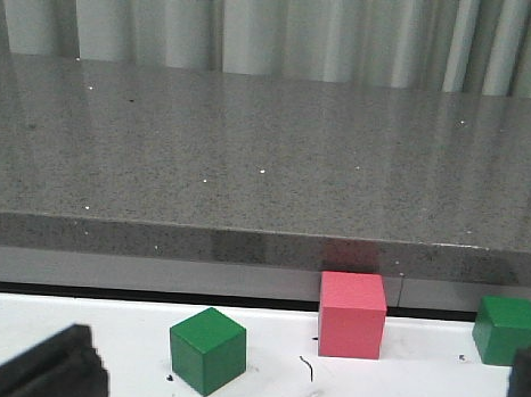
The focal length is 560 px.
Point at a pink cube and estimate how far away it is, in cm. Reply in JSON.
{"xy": [352, 317], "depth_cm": 51.1}
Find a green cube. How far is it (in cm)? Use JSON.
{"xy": [207, 341], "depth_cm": 46.8}
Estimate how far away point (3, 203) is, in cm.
55.3
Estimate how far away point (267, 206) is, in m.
0.595
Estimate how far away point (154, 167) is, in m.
0.656
